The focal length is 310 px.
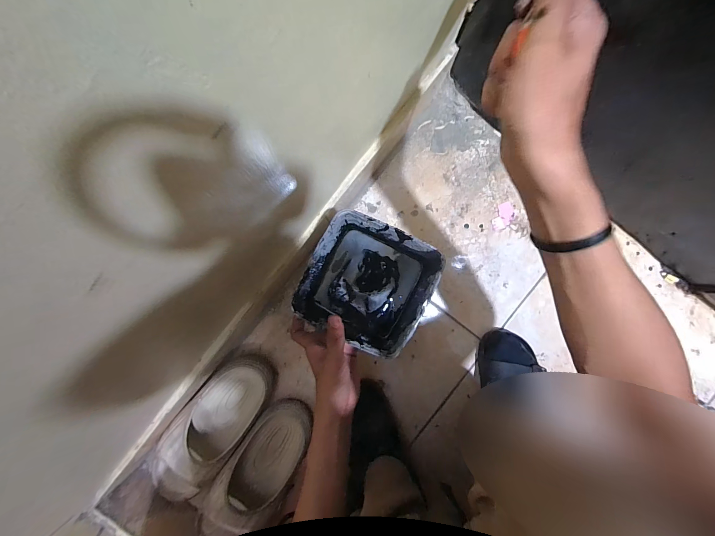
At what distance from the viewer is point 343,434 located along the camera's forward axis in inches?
16.05

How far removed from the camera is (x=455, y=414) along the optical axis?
1.866 feet

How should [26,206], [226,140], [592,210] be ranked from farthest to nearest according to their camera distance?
1. [592,210]
2. [226,140]
3. [26,206]

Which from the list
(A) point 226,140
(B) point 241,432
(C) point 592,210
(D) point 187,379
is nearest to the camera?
(A) point 226,140

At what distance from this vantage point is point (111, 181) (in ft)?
0.38

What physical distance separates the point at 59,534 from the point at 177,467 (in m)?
0.15

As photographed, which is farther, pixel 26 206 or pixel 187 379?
pixel 187 379

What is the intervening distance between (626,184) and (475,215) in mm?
278

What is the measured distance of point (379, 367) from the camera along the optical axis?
0.59 m

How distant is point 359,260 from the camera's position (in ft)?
1.53

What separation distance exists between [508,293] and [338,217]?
0.38 m

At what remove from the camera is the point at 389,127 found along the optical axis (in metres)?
0.48

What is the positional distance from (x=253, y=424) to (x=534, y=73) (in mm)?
618

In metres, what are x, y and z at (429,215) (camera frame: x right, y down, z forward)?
(0.136, -0.100, 0.586)

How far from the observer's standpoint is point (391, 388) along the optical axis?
1.931 feet

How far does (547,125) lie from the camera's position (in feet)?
0.71

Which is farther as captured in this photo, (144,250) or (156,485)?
(156,485)

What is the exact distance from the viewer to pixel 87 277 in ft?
0.46

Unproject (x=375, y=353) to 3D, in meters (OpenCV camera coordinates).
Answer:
(0.023, 0.109, 0.396)

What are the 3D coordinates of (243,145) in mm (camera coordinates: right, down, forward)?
(-65, -70, 177)

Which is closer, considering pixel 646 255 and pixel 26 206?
pixel 26 206

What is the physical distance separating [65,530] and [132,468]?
0.13 meters

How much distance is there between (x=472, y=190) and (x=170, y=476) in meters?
0.77
